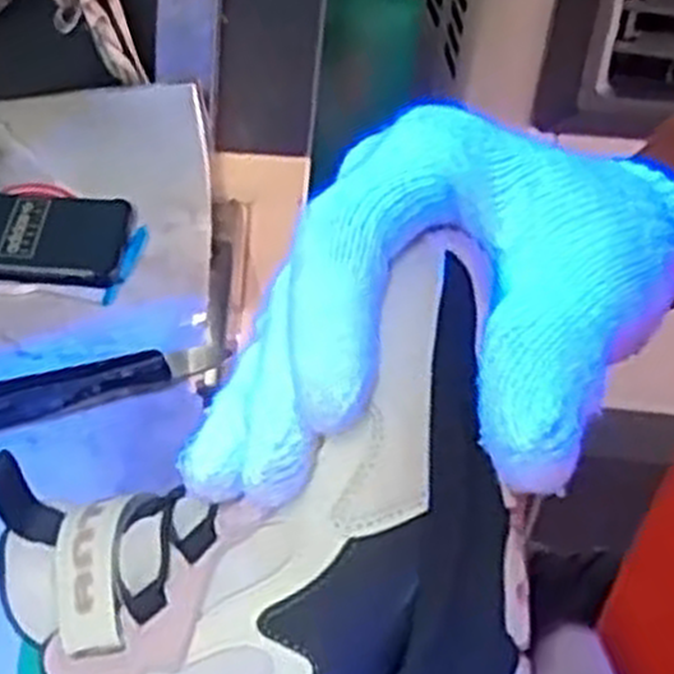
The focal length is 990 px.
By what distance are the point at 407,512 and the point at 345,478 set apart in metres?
0.02

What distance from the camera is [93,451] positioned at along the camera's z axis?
0.49 metres

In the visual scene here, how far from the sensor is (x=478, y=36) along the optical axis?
0.78 m

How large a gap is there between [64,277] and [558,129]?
41.5 centimetres

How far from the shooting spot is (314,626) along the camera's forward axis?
279 mm

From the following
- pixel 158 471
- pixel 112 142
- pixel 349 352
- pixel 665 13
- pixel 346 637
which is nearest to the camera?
pixel 349 352

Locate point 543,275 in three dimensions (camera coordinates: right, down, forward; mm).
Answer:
(52, -17, 270)

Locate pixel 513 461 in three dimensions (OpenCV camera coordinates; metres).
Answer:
(0.038, 0.026, 0.239)

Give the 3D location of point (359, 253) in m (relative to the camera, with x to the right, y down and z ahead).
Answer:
(0.005, -0.022, 0.256)

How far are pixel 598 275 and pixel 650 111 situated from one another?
564 millimetres

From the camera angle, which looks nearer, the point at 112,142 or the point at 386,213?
the point at 386,213

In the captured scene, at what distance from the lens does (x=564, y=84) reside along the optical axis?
2.485ft

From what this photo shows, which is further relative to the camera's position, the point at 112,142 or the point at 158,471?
the point at 112,142

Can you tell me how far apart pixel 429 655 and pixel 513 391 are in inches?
3.00

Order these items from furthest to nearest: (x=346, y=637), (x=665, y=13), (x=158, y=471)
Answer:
(x=665, y=13), (x=158, y=471), (x=346, y=637)

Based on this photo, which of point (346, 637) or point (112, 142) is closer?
point (346, 637)

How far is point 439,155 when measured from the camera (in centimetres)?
27.4

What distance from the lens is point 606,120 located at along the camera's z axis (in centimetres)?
78.9

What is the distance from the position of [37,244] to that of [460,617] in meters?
0.41

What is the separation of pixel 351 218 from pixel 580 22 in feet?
1.79

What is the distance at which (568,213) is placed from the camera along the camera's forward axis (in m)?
0.28

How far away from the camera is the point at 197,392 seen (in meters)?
0.54

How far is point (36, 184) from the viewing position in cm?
64.9
